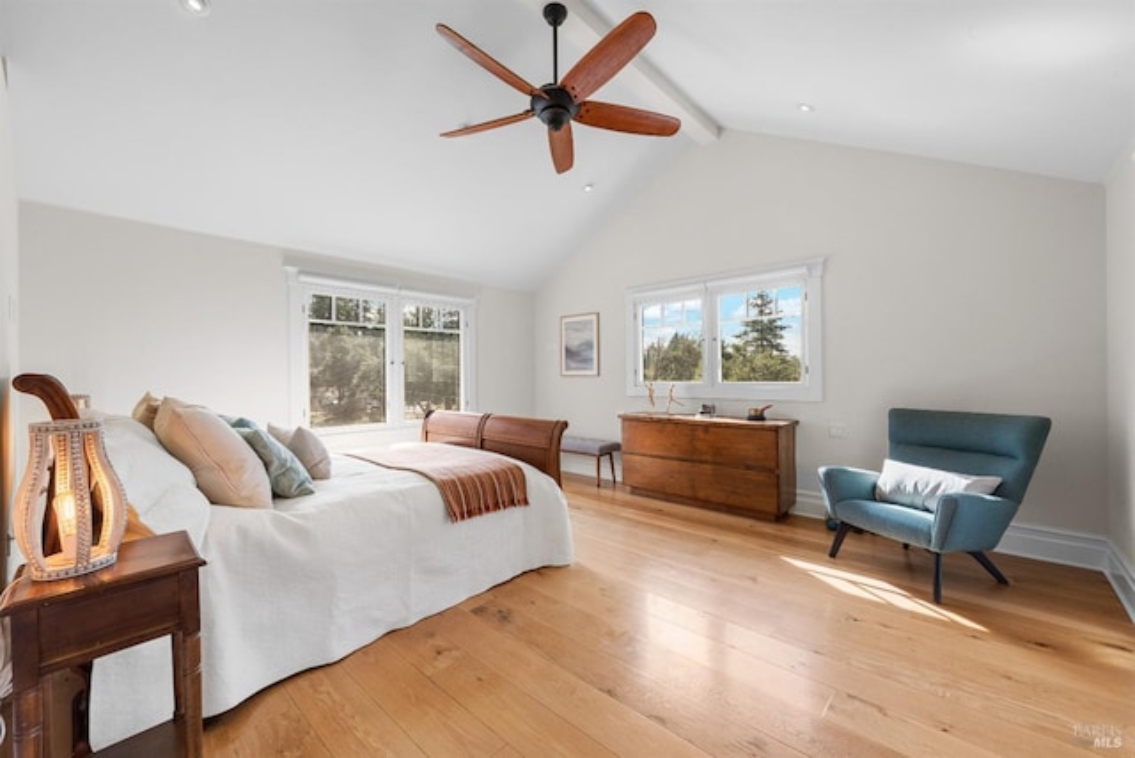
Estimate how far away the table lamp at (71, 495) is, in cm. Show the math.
Edges: (70, 419), (70, 578)
Actual size ≈ 36.5 cm
Apparent size = 578 − 419 = 159 px
Focal length ≈ 470 px
Distance = focal length × actual size / apparent size = 470 × 36.5 / 159 = 107.9 cm
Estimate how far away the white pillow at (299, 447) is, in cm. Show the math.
Edges: (272, 423), (324, 480)
Actual size ≈ 39.2 cm
Apparent size = √((324 − 272)² + (480 − 423)²) = 77 px
Distance = focal length × actual size / apparent size = 470 × 39.2 / 77 = 239.3 cm
